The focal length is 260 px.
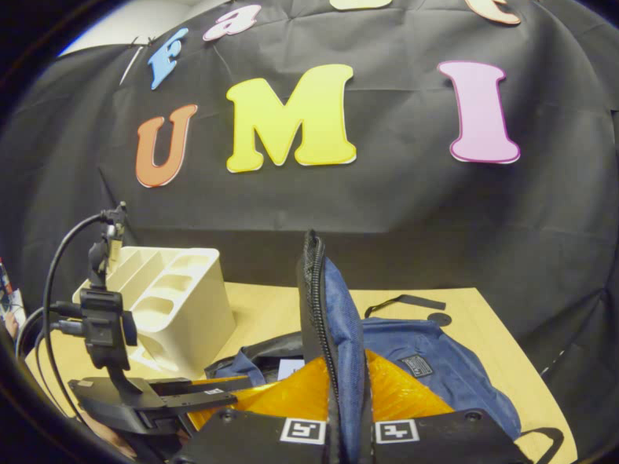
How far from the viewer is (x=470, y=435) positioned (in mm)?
40

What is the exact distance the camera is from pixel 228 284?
28.83 inches

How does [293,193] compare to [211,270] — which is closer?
[211,270]

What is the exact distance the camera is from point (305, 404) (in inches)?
3.10

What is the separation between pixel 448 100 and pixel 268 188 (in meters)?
0.487

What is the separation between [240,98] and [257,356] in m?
0.712

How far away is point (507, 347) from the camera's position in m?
0.331

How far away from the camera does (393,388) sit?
87 millimetres

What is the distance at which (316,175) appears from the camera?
0.595 meters

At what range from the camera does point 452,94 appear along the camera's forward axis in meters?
0.433

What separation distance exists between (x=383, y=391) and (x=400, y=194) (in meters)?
0.512

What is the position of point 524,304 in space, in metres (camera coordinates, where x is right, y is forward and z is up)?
(0.560, 0.478, -0.199)

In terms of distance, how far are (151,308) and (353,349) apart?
1.272 ft

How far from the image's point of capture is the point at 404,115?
0.496m

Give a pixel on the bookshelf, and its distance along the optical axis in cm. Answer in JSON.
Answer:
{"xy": [178, 308], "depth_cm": 32.2}

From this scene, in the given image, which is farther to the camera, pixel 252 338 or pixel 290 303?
pixel 290 303

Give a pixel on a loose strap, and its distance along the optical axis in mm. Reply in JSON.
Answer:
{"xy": [403, 299], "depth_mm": 566}

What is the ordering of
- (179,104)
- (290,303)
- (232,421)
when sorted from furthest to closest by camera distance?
(179,104) → (290,303) → (232,421)

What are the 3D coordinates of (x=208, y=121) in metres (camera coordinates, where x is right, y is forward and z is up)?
(-0.310, 0.667, 0.381)
